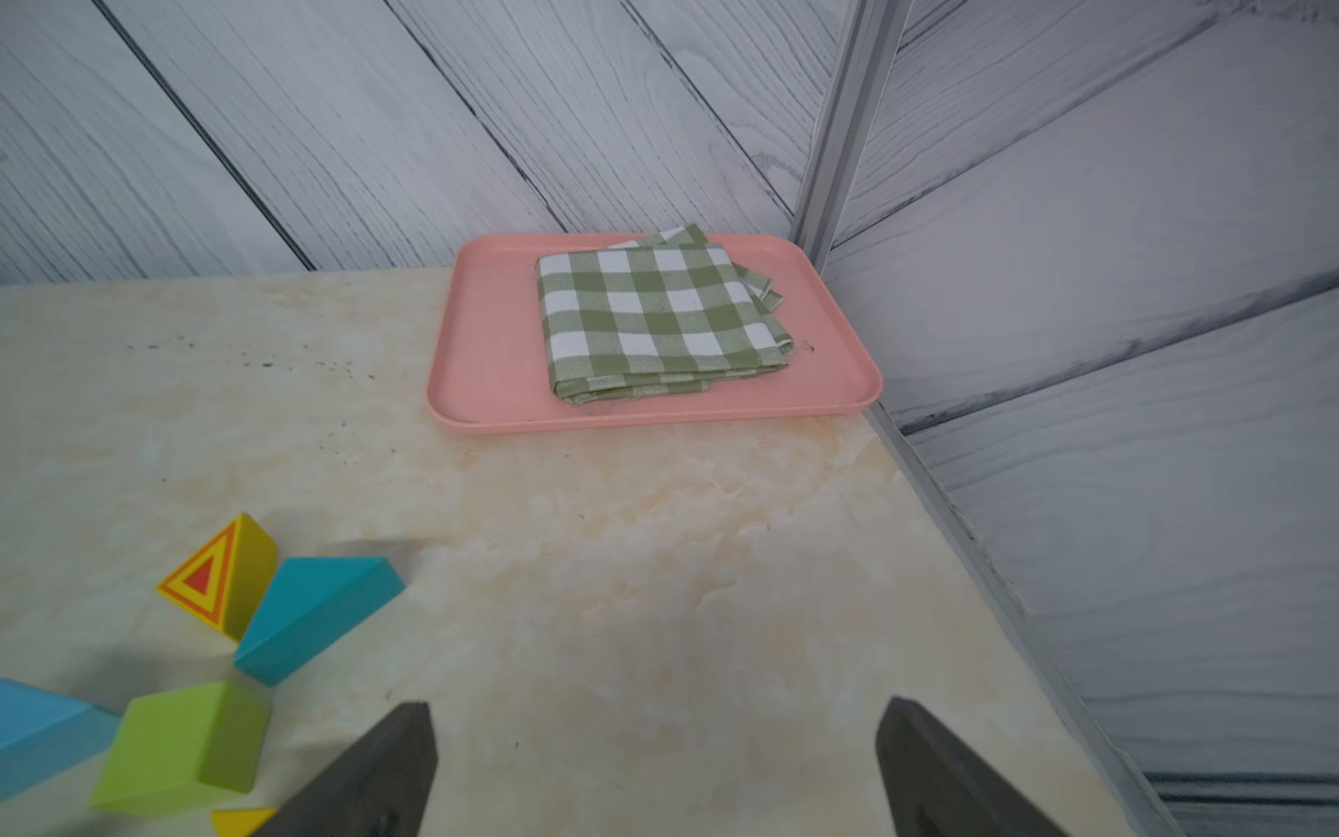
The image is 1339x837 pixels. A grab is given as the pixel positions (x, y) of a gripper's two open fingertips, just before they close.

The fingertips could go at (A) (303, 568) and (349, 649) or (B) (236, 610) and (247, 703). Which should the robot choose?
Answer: A

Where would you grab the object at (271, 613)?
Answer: [[308, 537], [395, 650]]

